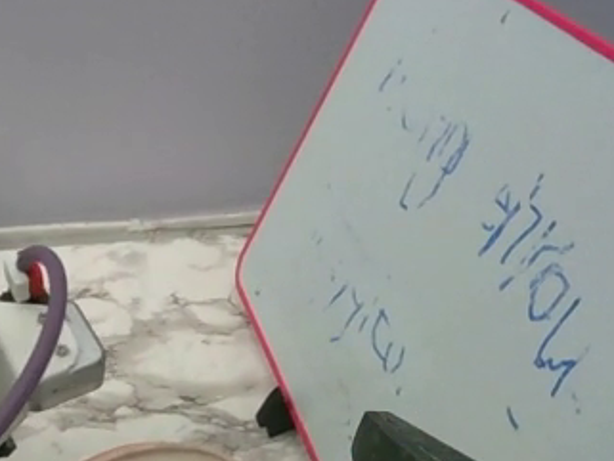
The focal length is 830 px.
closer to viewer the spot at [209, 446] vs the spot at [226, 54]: spot at [209, 446]
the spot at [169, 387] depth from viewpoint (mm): 650
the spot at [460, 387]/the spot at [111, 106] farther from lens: spot at [111, 106]
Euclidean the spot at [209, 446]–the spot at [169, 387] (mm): 71
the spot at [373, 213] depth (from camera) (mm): 566
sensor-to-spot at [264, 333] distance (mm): 651
